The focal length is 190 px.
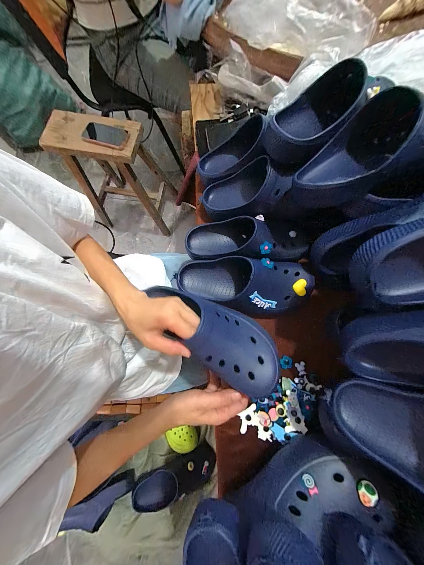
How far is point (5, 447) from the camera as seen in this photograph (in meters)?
0.182

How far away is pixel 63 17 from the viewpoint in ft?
5.096

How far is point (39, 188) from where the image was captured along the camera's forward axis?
0.818ft

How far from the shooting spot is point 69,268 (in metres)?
0.250

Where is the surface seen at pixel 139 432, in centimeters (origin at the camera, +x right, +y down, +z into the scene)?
(-10.9, 22.4, 27.7)

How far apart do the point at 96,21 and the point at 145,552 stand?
6.159 ft

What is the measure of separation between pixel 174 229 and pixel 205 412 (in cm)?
105.5

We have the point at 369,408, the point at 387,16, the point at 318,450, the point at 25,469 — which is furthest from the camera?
the point at 387,16

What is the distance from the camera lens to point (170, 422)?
265mm

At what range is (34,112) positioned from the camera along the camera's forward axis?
3.996ft

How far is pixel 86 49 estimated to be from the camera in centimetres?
154.5

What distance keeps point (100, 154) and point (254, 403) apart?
37.34 inches

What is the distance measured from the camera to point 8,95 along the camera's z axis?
1139 millimetres

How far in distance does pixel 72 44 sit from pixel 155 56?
1764 mm

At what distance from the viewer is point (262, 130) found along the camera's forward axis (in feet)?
1.135

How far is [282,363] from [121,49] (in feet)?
3.946

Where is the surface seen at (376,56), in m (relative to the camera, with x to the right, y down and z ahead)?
(0.319, -0.439, 0.359)

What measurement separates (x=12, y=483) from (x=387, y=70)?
78.7 centimetres

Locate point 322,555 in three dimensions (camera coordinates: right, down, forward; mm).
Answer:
(131, 323, 220)

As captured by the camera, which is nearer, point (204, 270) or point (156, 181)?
point (204, 270)

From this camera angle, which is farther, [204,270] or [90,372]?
[204,270]

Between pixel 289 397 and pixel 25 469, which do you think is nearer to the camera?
pixel 25 469

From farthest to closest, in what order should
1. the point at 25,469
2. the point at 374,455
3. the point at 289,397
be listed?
the point at 289,397 > the point at 374,455 > the point at 25,469
